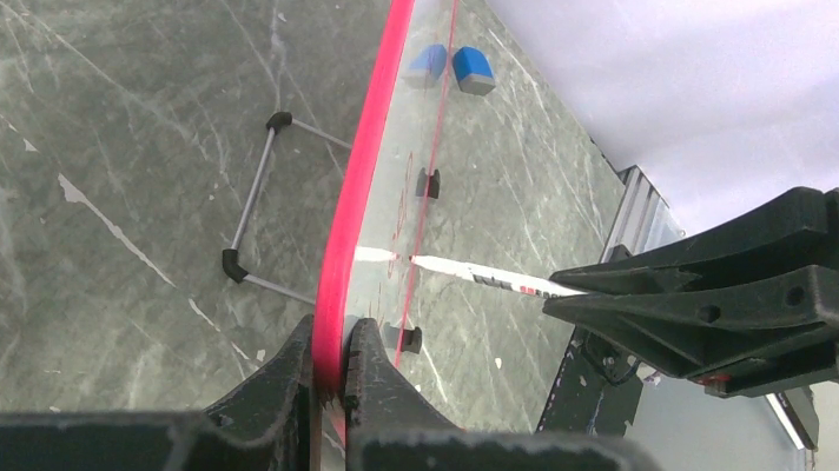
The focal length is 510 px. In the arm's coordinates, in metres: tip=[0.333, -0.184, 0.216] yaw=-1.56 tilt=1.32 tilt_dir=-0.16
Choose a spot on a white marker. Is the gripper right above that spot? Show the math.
White marker: at (506, 280)
Where the gripper would land: (169, 399)
Offset right in the image ≈ 0.132 m
Offset up in the image ≈ 0.057 m
Image right, in the arm's axes = (cos(yaw), sin(yaw)) = (cos(-1.56), sin(-1.56)) = (0.011, -1.000)
Image up, in the arm's axes = (-sin(yaw), cos(yaw)) = (1.000, 0.011)
Move = offset right * image right + offset up * image up = 0.132 * (0.011, -1.000) + 0.057 * (1.000, 0.011) = (0.058, -0.131) m
Target = tip + move = (0.333, -0.184) + (0.058, -0.131) = (0.391, -0.315) m
Length of the move = sqrt(0.058^2 + (-0.131)^2) = 0.143 m
Lined up (within 0.02 m)? 0.143 >= 0.02, so no
